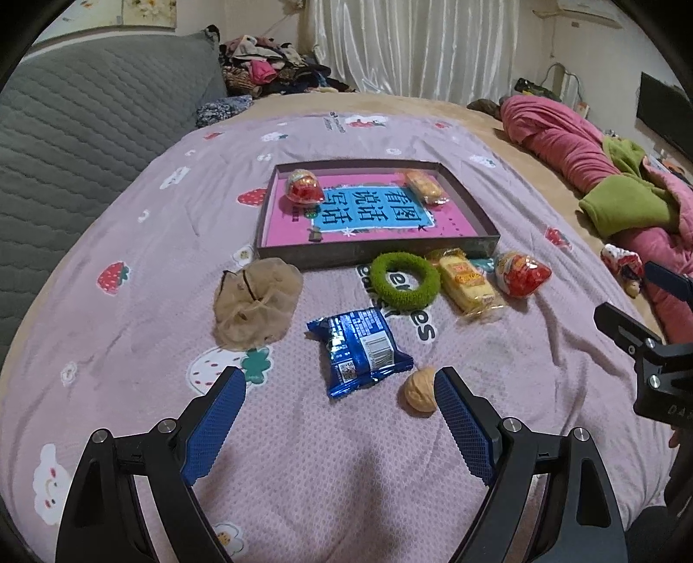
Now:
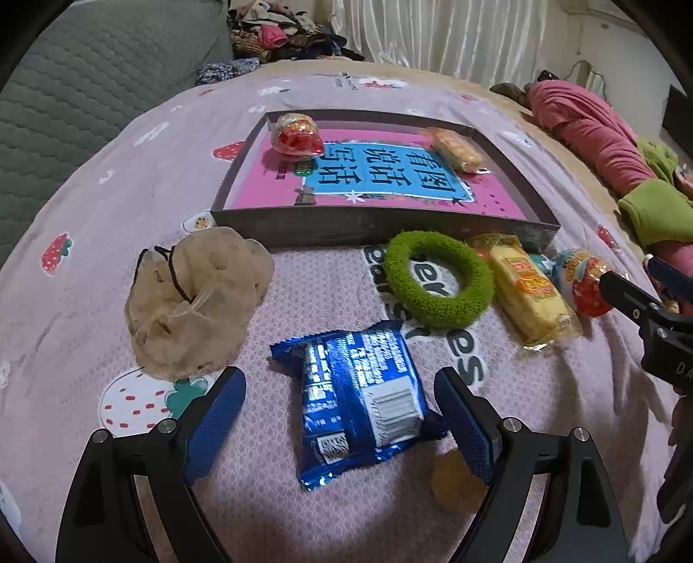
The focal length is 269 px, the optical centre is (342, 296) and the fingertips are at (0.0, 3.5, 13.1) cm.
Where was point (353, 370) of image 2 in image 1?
[354, 329]
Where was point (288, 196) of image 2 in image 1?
[303, 235]
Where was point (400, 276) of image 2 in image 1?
[380, 283]
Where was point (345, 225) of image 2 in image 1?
[344, 253]
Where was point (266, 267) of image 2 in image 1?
[300, 281]
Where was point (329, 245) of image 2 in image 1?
[334, 266]
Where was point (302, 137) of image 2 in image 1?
[308, 190]
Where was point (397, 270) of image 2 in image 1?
[378, 279]
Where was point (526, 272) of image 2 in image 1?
[463, 271]
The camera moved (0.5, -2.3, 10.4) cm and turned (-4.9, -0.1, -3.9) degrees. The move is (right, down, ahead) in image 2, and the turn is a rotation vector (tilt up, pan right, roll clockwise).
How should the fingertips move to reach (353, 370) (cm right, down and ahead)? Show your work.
Same point in image 1: (354, 329)
Lens distortion: small
Corrected for the turn = (354, 329) rotated by (4.9, 0.1, 3.9) degrees = (353, 307)
Parallax in y = 307 - 370 = -63 px
Pixels from centre = 307 - 296 = 11 px
Depth = (focal length × move down - pixels from centre × move ahead) / parallax = (269 × (-2.3) - 11 × 10.4) / (-63) = (-618.7 - 114.4) / (-63) = -733.1 / (-63) = 11.6 cm
Right of the camera = (x - centre x) × depth / focal length = (353 - 342) × 11.6 / 269 = 0.5 cm
Down from the camera = (y - centre y) × depth / focal length = (370 - 296) × 11.6 / 269 = 3.2 cm
Offset = (right, down, depth) - fingertips = (0.5, 3.2, 11.6) - (0.0, 3.5, 13.1) = (0.5, -0.3, -1.5) cm
Between the fingers? yes
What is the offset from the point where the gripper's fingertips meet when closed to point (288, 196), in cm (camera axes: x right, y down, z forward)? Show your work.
Same point in image 1: (303, 235)
Lens distortion: too large to triangulate
Depth by eye ≈ 22.0 cm
Right of the camera ≈ -4.7 cm
Down from the camera ≈ -8.8 cm
Offset = (right, down, depth) - fingertips = (-4.7, -8.8, 22.0) - (0.0, 3.5, 13.1) = (-4.7, -12.3, 8.9) cm
Between the fingers? no
